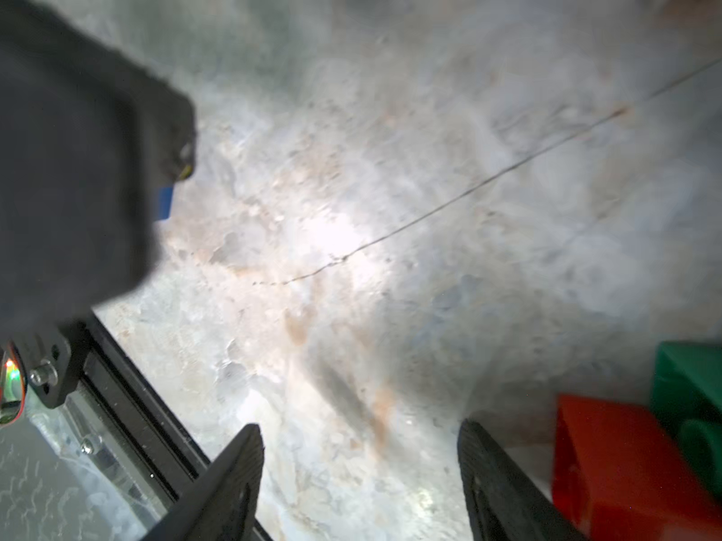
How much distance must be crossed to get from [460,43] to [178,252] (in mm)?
119

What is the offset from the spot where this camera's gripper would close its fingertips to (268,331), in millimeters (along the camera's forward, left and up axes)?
(20, 33, 28)

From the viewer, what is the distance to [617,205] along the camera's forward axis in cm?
7.1

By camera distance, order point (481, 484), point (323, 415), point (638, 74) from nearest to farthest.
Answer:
point (638, 74) < point (481, 484) < point (323, 415)

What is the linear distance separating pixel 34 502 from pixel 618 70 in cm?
42.4

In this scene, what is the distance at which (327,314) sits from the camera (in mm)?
104

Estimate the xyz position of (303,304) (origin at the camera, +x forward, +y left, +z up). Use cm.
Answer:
(10.7, 2.0, -1.1)

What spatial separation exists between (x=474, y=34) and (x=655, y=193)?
0.053m

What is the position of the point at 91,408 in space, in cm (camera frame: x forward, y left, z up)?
(17.7, 16.2, -7.7)

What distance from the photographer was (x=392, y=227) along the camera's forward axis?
90mm

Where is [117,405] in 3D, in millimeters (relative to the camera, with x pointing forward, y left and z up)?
(167, 138, -71)

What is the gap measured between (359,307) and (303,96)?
6.3 cm

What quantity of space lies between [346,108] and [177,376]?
0.134 meters

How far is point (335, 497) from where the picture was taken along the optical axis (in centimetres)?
12.2

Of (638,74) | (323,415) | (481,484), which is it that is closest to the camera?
(638,74)

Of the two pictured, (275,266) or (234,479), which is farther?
(275,266)

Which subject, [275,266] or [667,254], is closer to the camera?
[667,254]

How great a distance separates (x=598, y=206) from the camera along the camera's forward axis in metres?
0.072

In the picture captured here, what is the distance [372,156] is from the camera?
0.087m

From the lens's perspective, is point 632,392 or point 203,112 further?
point 203,112

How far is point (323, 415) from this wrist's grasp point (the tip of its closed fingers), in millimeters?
23

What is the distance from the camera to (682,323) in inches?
2.84

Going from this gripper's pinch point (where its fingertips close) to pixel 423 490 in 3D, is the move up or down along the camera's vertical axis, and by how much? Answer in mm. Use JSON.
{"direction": "down", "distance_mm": 21}

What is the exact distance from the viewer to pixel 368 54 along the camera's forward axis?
81mm

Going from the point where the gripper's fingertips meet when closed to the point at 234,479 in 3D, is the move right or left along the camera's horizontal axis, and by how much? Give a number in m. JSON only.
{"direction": "left", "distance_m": 0.032}

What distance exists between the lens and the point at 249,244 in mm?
109

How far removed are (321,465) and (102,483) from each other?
177 mm
